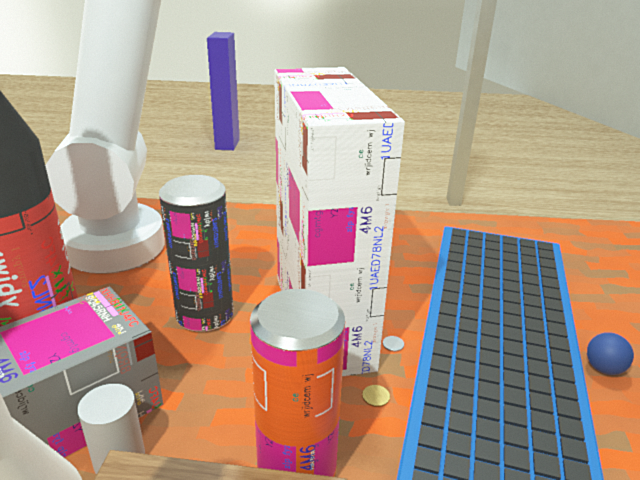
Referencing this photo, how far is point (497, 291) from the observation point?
527mm

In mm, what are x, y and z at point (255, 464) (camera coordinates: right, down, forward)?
(-44, 154, 371)

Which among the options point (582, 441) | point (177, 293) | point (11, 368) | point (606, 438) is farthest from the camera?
point (177, 293)

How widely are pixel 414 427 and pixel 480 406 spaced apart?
0.054 meters

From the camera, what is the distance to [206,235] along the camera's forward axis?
0.439 metres

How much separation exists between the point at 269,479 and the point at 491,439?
16.1 cm

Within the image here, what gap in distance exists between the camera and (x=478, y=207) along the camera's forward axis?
267.7 centimetres

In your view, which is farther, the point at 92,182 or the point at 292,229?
the point at 92,182

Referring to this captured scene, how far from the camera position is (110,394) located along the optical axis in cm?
35.2

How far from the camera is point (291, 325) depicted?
29.1 centimetres

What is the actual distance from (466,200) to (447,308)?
2.341 metres

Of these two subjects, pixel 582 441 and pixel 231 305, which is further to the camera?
pixel 231 305

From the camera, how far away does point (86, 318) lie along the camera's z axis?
0.388 m

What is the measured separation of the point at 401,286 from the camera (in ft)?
1.837

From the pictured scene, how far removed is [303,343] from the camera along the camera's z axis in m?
0.282

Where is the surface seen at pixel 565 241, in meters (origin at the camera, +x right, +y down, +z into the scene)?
(0.294, 0.002, 0.651)

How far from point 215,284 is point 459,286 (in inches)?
9.31
